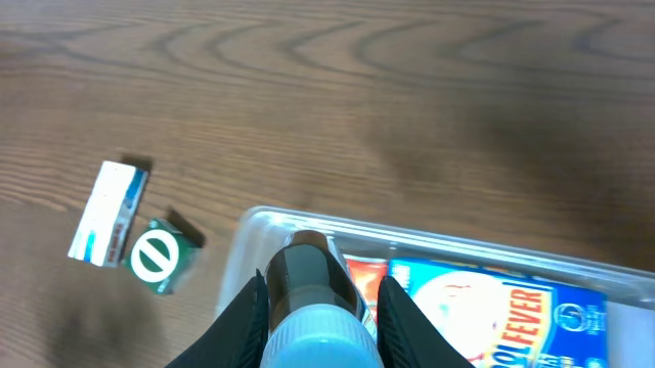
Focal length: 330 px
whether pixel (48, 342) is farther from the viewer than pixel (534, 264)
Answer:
yes
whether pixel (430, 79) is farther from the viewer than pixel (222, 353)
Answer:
yes
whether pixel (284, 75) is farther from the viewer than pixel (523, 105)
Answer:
yes
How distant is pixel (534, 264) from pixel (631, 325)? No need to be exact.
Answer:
I get 3 in.
